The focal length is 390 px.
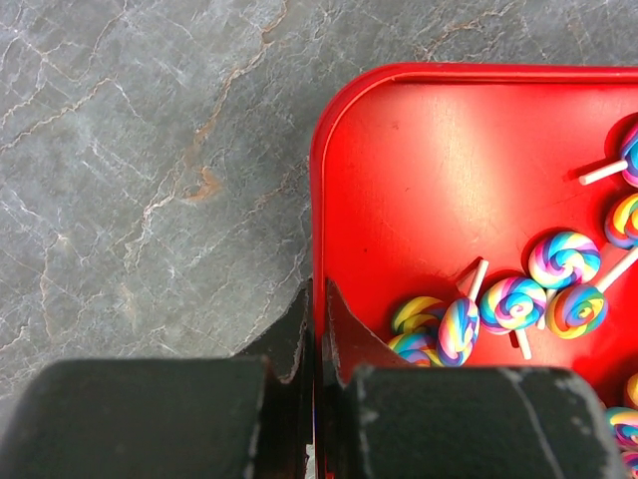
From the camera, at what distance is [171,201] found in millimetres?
184

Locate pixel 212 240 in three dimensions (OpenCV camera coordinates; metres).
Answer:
(-0.054, 0.000, 0.187)

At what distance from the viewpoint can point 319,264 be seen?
123 mm

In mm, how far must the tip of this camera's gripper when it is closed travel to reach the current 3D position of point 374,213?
36

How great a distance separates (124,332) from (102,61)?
0.132 metres

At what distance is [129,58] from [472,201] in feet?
0.513

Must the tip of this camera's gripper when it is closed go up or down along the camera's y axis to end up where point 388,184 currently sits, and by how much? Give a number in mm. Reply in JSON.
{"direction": "up", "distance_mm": 40}

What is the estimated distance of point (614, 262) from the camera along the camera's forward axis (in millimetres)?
155

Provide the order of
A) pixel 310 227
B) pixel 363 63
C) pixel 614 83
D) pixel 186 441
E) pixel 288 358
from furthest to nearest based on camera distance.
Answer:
1. pixel 310 227
2. pixel 363 63
3. pixel 614 83
4. pixel 288 358
5. pixel 186 441

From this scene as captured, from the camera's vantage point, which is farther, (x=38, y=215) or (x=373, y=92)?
(x=38, y=215)

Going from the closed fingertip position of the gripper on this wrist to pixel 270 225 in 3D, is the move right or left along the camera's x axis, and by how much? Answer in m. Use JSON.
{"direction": "left", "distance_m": 0.024}

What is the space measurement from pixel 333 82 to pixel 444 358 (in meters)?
0.119

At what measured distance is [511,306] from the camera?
15.1 cm

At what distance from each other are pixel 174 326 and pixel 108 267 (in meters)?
0.045

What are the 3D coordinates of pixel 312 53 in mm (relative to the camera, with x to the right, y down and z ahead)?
(-5, -78, 161)

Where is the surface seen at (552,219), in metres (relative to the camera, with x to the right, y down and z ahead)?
(0.088, -0.008, 0.150)

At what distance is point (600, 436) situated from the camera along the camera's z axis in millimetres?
31

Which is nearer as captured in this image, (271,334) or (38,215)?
(271,334)

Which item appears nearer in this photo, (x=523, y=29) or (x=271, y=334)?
(x=271, y=334)

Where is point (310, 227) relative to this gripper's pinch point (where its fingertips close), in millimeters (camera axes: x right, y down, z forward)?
(-5, -25, 31)

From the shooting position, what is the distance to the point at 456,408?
0.032 m

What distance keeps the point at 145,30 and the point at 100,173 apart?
0.221 feet

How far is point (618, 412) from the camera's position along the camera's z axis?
16.4 centimetres

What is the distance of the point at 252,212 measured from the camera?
18.1 centimetres

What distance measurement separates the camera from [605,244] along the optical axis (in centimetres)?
15.3

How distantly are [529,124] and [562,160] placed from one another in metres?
0.019

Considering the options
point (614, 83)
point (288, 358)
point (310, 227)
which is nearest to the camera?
point (288, 358)
